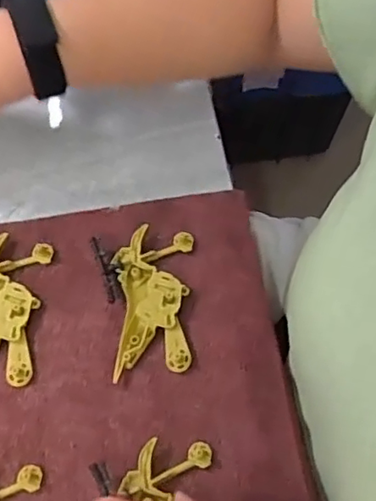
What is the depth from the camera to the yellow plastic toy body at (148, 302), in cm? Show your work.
Opposite edges: (190, 234), (113, 383)
Real size across the view: about 11.3 cm
Apparent size = sqrt((190 - 113)^2 + (383 - 234)^2) = 168 px
Focal length: about 580 px
Distance from the camera = focal length * real size / apparent size = 580 * 11.3 / 168 = 39.0 cm
